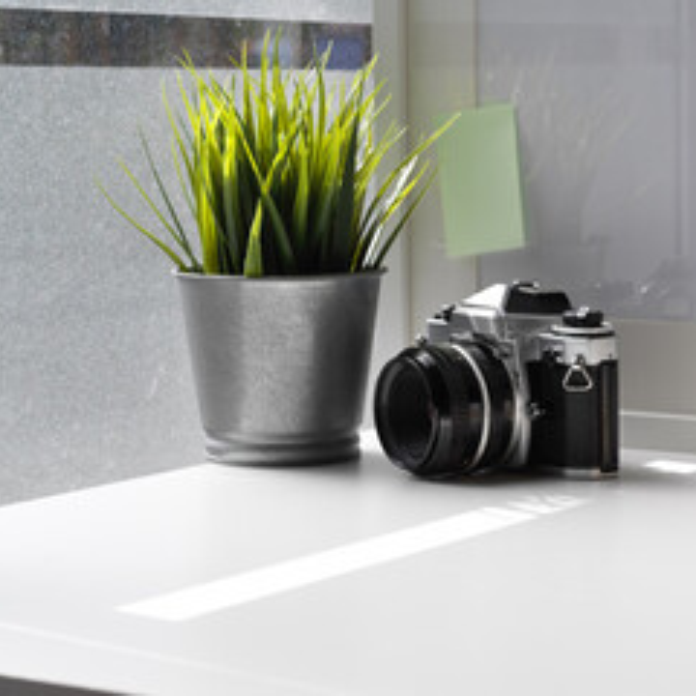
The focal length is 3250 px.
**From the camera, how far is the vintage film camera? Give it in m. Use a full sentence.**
In camera coordinates, the vintage film camera has a depth of 1.64 metres.

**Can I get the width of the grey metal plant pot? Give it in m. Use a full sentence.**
The estimated width of the grey metal plant pot is 0.09 metres.

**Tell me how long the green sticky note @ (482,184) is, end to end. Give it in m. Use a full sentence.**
The longest measurement of the green sticky note @ (482,184) is around 0.08 metres.

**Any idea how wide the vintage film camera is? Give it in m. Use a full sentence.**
Measured across, the vintage film camera comes to 0.12 metres.

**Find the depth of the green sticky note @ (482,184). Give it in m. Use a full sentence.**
From where the picture was taken, the green sticky note @ (482,184) is about 1.79 metres away.

